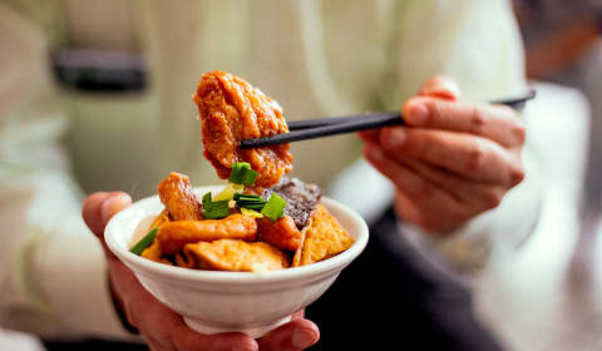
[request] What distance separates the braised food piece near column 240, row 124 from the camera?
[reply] 0.347 m.
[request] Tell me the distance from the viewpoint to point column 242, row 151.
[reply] 0.351 m or so.
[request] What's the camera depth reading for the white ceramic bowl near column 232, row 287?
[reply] The white ceramic bowl near column 232, row 287 sits about 0.297 m away.
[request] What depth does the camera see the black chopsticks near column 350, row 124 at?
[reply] That's 0.414 m.
